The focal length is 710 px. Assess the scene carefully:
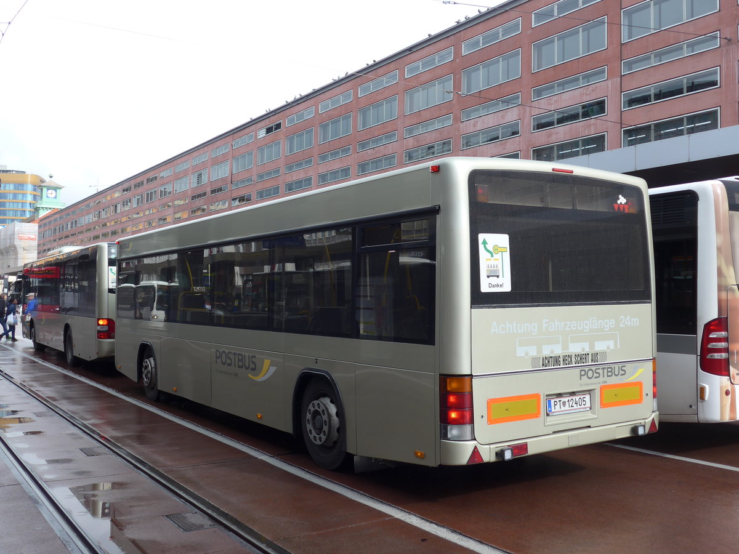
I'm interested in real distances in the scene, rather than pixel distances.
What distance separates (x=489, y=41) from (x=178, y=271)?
4320 centimetres

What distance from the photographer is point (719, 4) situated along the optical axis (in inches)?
1444

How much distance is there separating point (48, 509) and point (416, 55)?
52.5m

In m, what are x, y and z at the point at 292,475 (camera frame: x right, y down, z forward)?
(-0.72, 1.86, 6.66)

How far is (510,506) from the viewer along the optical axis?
5648mm

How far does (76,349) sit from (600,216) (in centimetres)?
1349

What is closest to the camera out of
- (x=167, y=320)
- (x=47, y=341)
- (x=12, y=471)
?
(x=12, y=471)

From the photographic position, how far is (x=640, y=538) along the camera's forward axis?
4.85 m

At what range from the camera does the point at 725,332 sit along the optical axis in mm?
7082

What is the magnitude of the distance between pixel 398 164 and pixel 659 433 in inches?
1930

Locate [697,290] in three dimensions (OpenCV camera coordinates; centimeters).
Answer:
(333, 13, 722)

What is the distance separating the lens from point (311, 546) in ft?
15.6

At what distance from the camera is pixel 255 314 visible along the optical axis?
8.01 m

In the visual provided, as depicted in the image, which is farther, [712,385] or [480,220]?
[712,385]

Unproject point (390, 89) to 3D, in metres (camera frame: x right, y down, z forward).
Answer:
(1.69, -14.95, 56.66)

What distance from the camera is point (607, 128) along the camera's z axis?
41.9 metres

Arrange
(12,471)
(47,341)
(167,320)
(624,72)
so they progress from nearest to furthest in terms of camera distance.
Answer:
(12,471) < (167,320) < (47,341) < (624,72)

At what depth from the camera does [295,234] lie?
7270mm

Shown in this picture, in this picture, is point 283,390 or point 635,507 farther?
point 283,390

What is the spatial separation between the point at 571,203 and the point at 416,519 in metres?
2.87

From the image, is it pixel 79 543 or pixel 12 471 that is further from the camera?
pixel 12 471

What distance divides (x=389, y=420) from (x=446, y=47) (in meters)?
49.7

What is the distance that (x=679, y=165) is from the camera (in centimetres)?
1300
